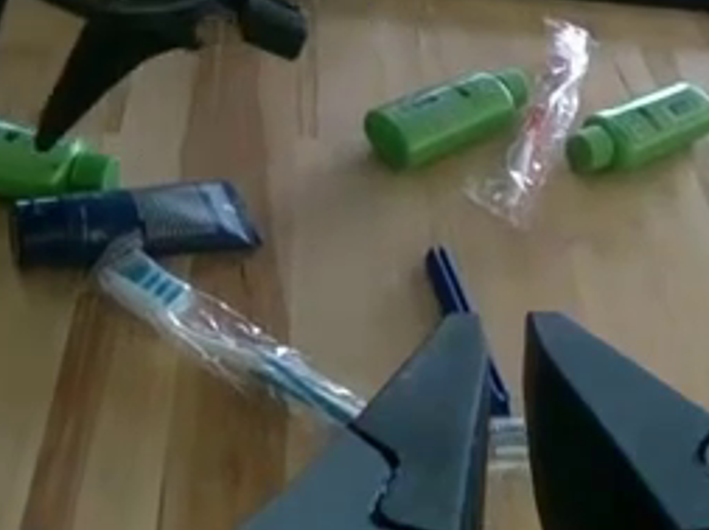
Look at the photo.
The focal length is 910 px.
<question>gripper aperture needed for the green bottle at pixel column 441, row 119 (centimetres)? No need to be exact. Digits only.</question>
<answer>4</answer>
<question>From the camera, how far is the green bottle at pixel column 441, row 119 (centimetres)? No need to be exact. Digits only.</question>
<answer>47</answer>
